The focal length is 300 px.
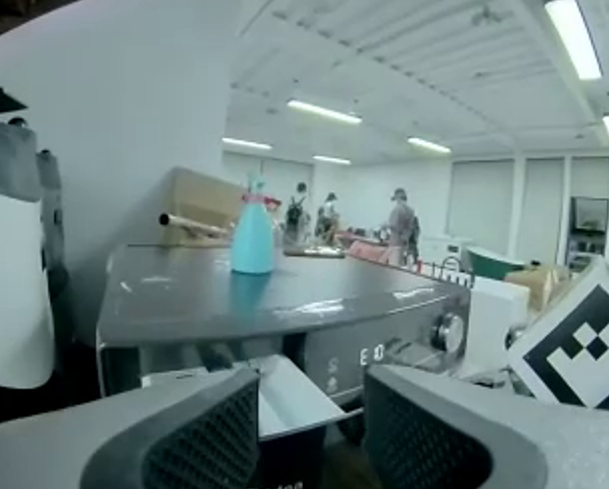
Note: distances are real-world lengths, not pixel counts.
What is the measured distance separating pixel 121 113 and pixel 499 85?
369.2 centimetres

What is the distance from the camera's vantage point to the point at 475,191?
500.8 cm

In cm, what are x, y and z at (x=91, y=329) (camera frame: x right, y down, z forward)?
(-114.7, 47.7, 144.4)

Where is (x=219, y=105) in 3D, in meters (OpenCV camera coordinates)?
(-0.524, -0.835, 1.684)

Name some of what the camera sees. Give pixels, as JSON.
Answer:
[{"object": "drawer", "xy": [281, 437]}]

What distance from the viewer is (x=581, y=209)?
4030mm

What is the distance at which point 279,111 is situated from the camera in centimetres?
431.2

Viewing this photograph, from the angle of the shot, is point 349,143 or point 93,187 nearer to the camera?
point 93,187

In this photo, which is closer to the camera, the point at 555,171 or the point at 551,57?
the point at 551,57

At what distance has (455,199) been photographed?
5225mm

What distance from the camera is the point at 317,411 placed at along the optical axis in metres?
0.24

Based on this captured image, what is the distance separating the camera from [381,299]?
1.512 ft

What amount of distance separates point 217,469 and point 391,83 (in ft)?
12.82

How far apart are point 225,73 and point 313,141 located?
310.6 centimetres

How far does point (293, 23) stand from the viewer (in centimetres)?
233.1

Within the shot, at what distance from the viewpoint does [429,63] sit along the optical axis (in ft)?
8.89

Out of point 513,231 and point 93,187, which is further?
point 513,231

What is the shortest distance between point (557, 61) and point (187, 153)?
3.01 meters
